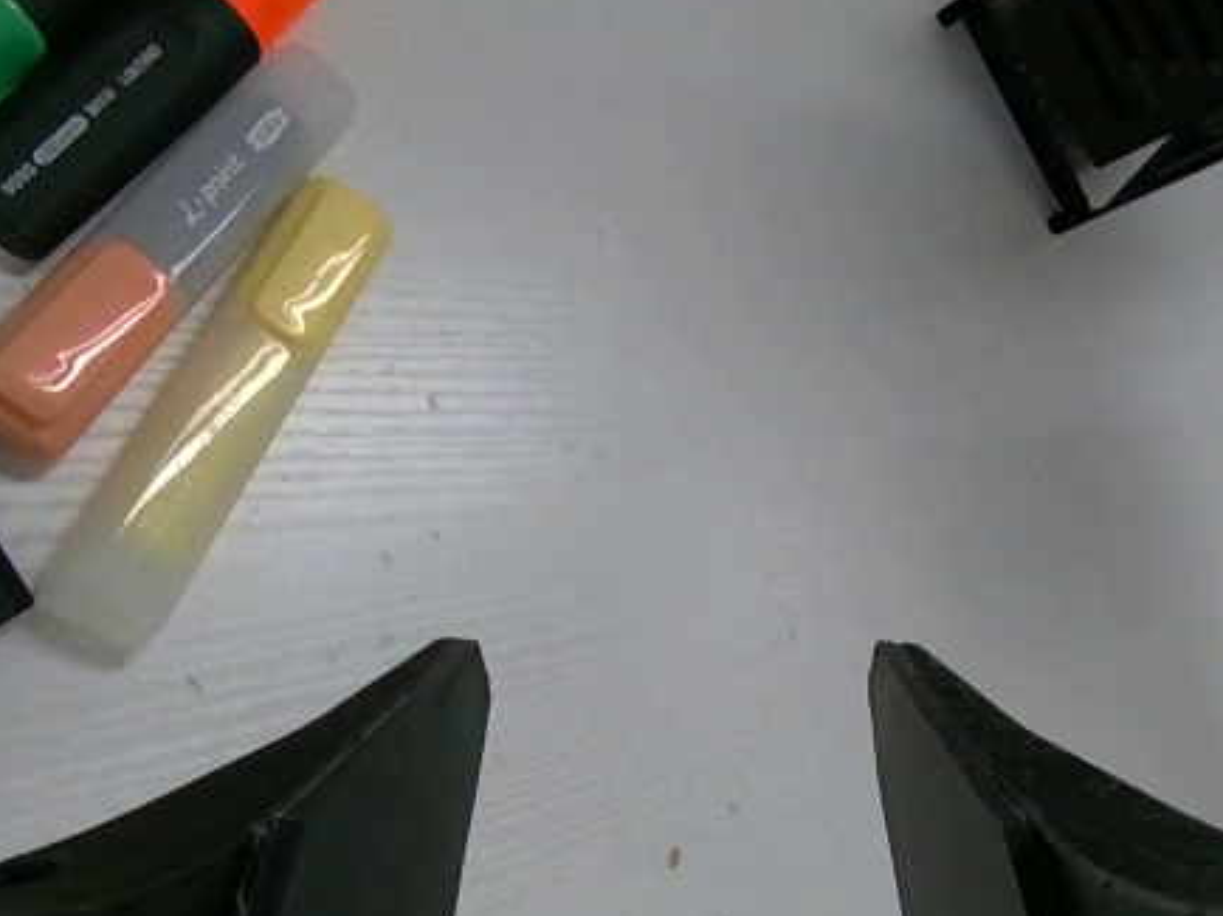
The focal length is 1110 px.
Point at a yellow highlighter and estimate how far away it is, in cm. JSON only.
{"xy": [119, 576], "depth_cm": 22.1}
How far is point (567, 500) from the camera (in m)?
0.297
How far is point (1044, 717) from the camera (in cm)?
41.4
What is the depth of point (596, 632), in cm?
29.5
